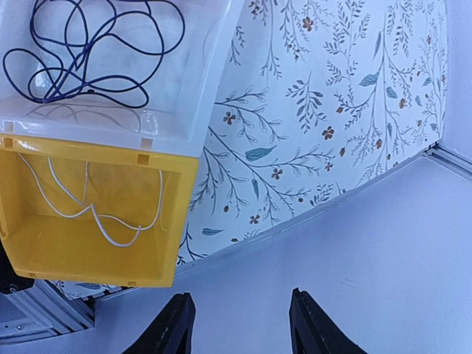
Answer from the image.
Measured sideways from the fingers, the position of the outer yellow bin near column 48, row 246 is 168 millimeters to the left.
Moving straight along its axis, the tool tip reaches the level of the outer yellow bin near column 48, row 246 after 68 millimeters.
